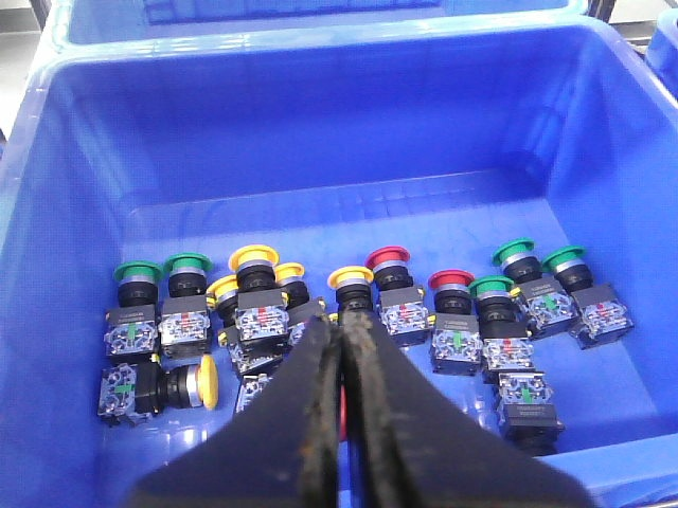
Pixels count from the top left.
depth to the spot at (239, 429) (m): 0.068
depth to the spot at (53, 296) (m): 0.318
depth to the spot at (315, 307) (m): 0.402
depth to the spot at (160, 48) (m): 0.376
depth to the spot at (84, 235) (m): 0.377
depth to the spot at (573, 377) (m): 0.398
